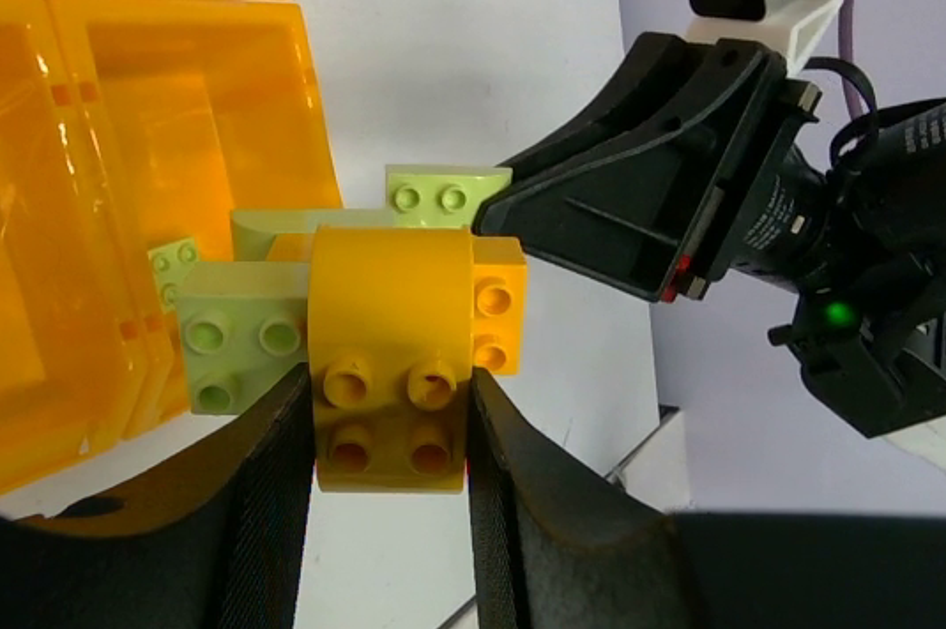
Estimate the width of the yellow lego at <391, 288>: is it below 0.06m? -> yes
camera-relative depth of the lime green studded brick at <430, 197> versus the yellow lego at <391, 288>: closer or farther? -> farther
